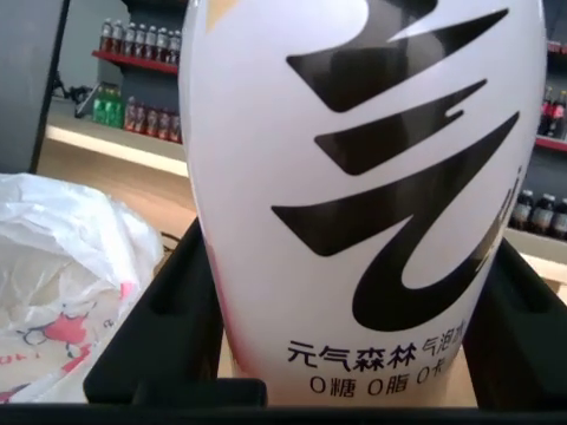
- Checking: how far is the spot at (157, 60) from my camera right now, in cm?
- Approximately 169.5 cm.
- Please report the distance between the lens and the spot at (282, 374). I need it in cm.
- Approximately 8.0 cm.
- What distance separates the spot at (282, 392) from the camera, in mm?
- Approximately 82 mm.
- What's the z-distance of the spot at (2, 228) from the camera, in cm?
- Approximately 37.9 cm.
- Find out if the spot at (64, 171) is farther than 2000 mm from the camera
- No.
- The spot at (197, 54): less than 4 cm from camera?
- No.
